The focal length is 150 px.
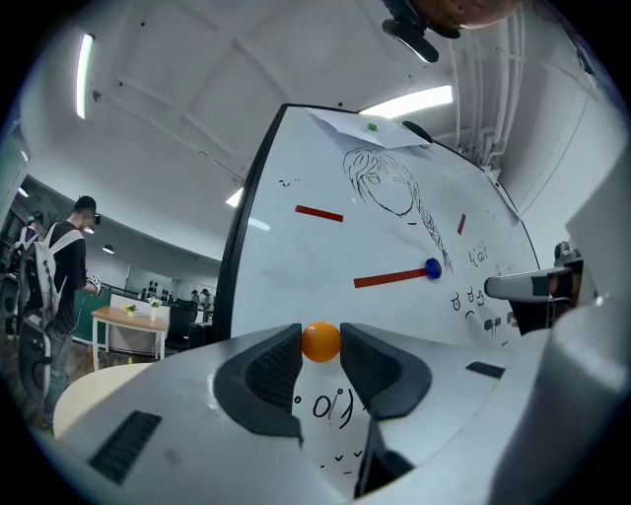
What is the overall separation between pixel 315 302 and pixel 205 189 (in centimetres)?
338.4

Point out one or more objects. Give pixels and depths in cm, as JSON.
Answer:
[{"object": "orange magnet", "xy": [320, 341], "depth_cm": 10.7}]

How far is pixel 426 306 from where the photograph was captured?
0.522ft

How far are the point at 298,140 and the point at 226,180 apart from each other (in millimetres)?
2951

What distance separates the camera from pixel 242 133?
1896mm

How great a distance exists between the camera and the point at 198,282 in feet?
9.319

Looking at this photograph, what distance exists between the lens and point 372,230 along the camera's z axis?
7.52 inches

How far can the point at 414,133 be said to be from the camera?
0.329 m

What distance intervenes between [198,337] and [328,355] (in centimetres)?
12.3

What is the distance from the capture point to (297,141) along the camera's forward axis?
0.832 feet

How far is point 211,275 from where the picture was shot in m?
2.965

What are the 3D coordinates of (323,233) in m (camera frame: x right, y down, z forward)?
(0.008, -0.023, 0.180)

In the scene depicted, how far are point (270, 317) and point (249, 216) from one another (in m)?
0.122

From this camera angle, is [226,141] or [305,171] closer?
[305,171]

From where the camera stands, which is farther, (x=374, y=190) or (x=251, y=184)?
(x=374, y=190)

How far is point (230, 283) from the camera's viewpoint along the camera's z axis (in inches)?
5.56

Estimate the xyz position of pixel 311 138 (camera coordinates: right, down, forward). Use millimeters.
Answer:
(-13, -234, 264)

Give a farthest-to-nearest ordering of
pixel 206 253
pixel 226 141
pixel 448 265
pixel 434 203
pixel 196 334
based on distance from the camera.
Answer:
pixel 206 253
pixel 226 141
pixel 434 203
pixel 448 265
pixel 196 334
